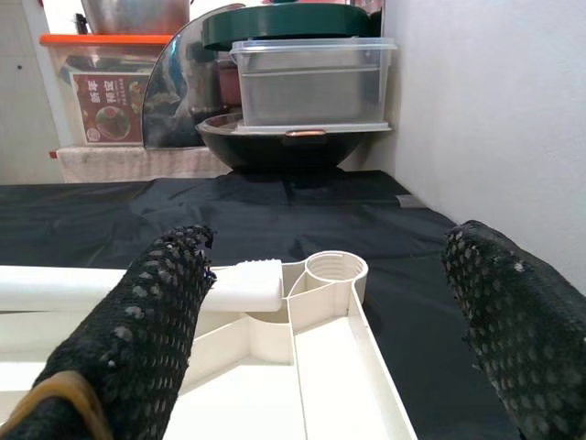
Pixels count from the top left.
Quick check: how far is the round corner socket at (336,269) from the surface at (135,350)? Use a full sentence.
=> The distance of the round corner socket at (336,269) from the surface at (135,350) is about 27 cm.
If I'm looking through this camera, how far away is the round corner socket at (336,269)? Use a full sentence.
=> Along the camera's viewing axis, the round corner socket at (336,269) is 32 cm out.
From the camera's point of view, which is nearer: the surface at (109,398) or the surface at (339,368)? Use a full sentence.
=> Measured from the camera, the closer of the surface at (109,398) and the surface at (339,368) is the surface at (109,398).
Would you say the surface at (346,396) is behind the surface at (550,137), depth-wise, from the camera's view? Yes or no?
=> No
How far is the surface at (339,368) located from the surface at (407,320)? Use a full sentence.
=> Measured in 3D, the distance from the surface at (339,368) to the surface at (407,320) is 8 cm.
